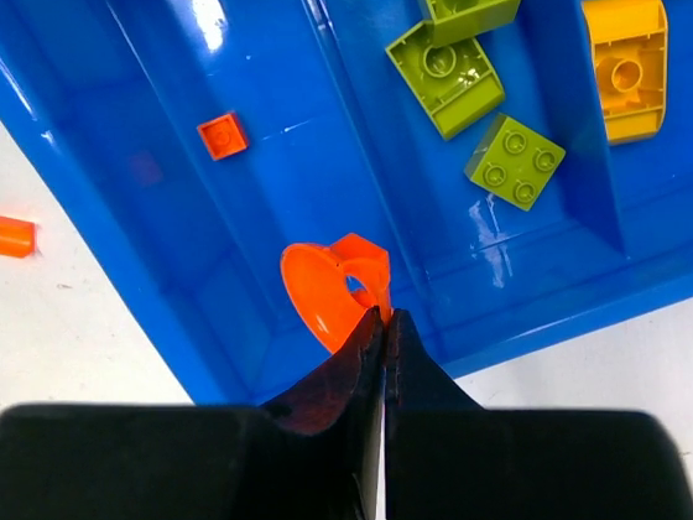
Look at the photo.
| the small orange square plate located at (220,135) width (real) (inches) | 0.7 |
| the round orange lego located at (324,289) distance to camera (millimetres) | 157 |
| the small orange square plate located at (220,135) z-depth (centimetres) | 21.4 |
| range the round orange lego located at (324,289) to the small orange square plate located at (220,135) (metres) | 0.102 |
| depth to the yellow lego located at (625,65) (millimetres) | 201 |
